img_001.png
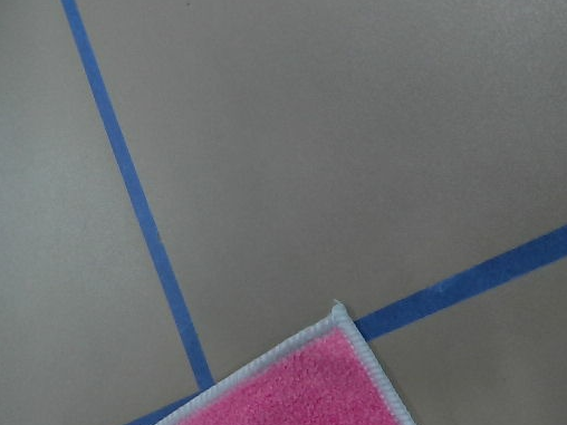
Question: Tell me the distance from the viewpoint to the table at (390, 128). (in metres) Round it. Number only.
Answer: 0.22

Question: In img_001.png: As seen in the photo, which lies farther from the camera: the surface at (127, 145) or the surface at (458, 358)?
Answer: surface at (127, 145)

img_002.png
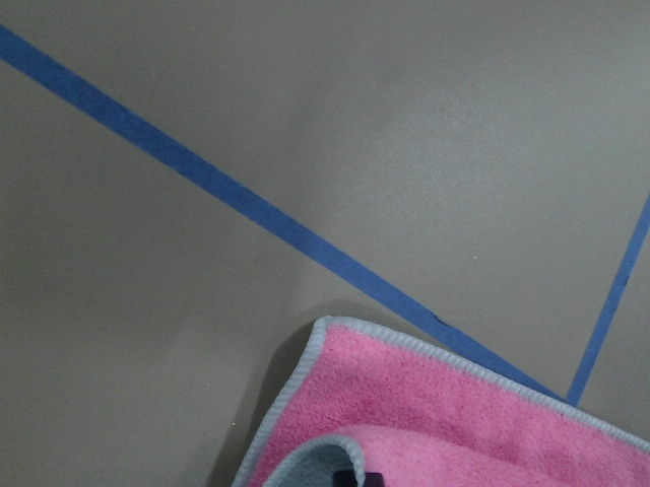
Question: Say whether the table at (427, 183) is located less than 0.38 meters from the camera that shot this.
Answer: Yep

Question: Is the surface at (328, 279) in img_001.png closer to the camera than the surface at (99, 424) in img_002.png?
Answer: Nope

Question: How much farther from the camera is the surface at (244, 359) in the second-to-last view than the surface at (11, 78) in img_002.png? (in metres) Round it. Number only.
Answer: 0.08

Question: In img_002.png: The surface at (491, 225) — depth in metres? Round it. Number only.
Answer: 0.24

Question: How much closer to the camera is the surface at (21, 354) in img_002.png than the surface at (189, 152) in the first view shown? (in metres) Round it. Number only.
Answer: 0.10

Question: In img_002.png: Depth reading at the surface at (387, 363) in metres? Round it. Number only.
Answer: 0.21

